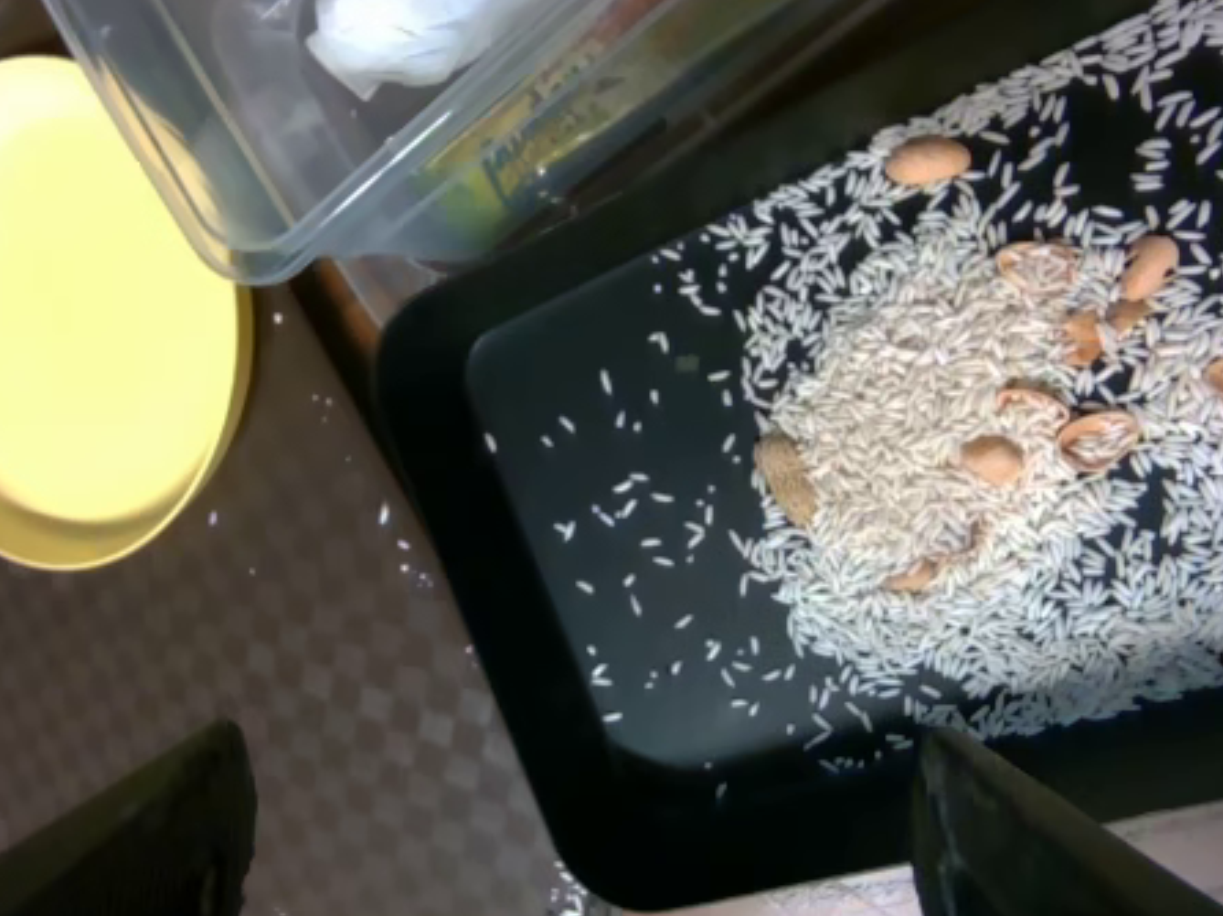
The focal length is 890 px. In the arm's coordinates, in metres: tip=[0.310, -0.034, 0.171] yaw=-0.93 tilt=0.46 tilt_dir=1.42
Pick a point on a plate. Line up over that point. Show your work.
Plate: at (58, 327)
Spot straight below the gripper: (774, 537)
Gap right in the image ≈ -0.273 m
Gap up in the image ≈ 0.064 m
Image right, in the arm's axes = (cos(yaw), sin(yaw)) = (cos(-0.93), sin(-0.93)) = (0.598, -0.802)
Image up, in the arm's axes = (-sin(yaw), cos(yaw)) = (0.802, 0.598)
Move = gap right * image right + gap up * image up = -0.273 * (0.598, -0.802) + 0.064 * (0.802, 0.598) = (-0.112, 0.257) m
New position = tip + move = (0.310, -0.034) + (-0.112, 0.257) = (0.198, 0.223) m
Distance to move = sqrt((-0.112)^2 + 0.257^2) = 0.280 m
Lined up already (within 0.02 m)? 0.280 >= 0.02, so no
